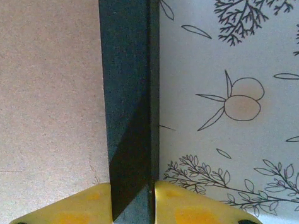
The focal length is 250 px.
the bar at (123, 43) offset from the jaw tips along pointing direction ... 1.1 centimetres.
sideways move to the bar at (123, 43) ... Left by 0.3 centimetres.
vertical aim offset for the bar at (123, 43), gripper frame ... Up by 5.5 centimetres.
